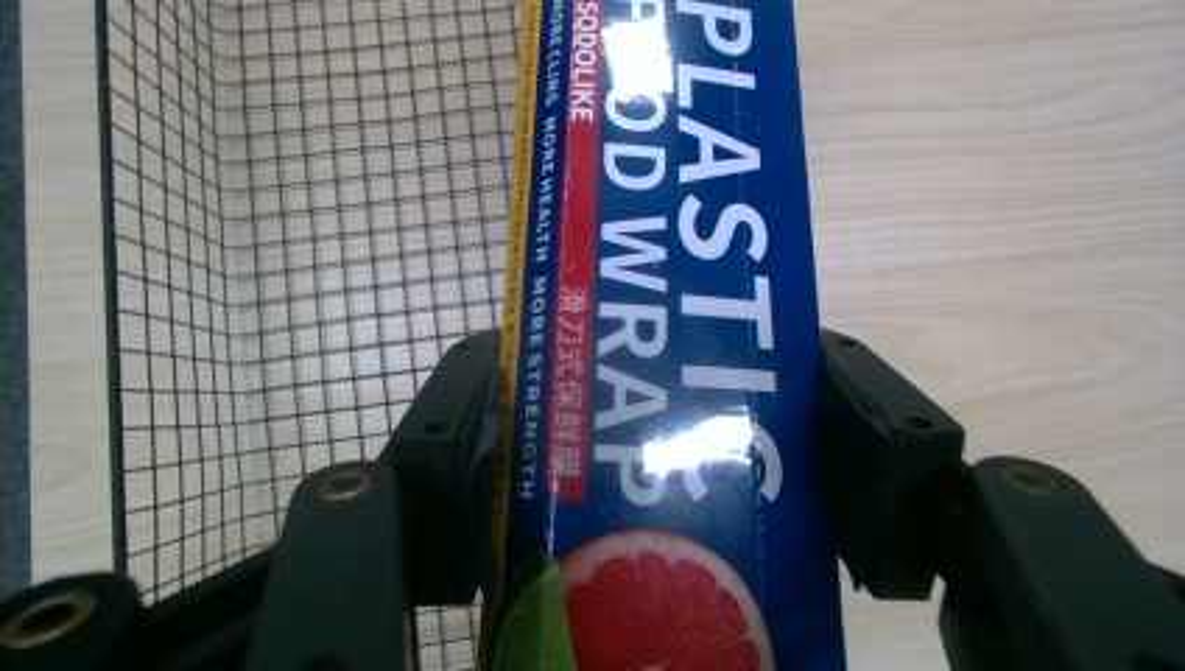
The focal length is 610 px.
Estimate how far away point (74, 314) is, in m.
0.267
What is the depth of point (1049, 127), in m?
0.304
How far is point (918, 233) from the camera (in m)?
0.295
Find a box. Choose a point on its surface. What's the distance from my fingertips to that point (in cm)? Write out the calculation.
Where the fingertips would meet: at (644, 376), depth ≈ 11.4 cm
Box: at (663, 552), depth ≈ 7.8 cm
Ahead = object depth - fingertip depth = 7.8 - 11.4 = -3.6 cm
Right of the fingertips ≈ 0.0 cm
Down from the fingertips ≈ 2.0 cm
Distance = sqrt(ahead^2 + right^2 + down^2) = sqrt((-3.6)^2 + 0.0^2 + 2.0^2) = 4.1 cm
